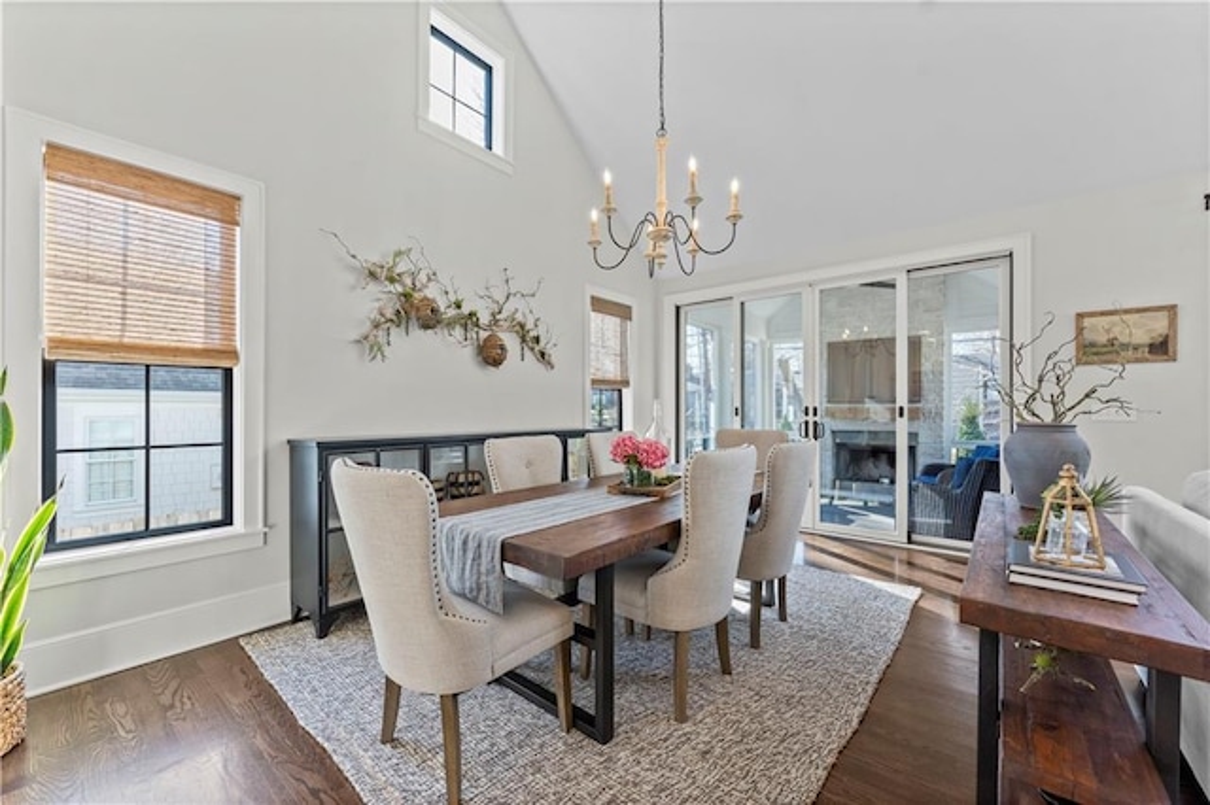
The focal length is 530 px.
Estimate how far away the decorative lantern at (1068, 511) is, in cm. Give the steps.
Opposite edges: (1070, 464), (1070, 568)
Real span ≈ 27.6 cm
Span in the image = 568 - 464 = 104 px
Distance = focal length * real span / span in the image = 530 * 27.6 / 104 = 140.7 cm
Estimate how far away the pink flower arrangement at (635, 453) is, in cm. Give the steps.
Opposite edges: (610, 444), (669, 459)
Real span ≈ 28.5 cm
Span in the image = sqrt((669 - 610)^2 + (459 - 444)^2) = 61 px
Distance = focal length * real span / span in the image = 530 * 28.5 / 61 = 247.6 cm
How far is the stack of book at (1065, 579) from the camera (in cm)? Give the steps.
Opposite edges: (1006, 558), (1146, 584)
Real span ≈ 33.9 cm
Span in the image = sqrt((1146 - 1006)^2 + (584 - 558)^2) = 142 px
Distance = focal length * real span / span in the image = 530 * 33.9 / 142 = 126.5 cm
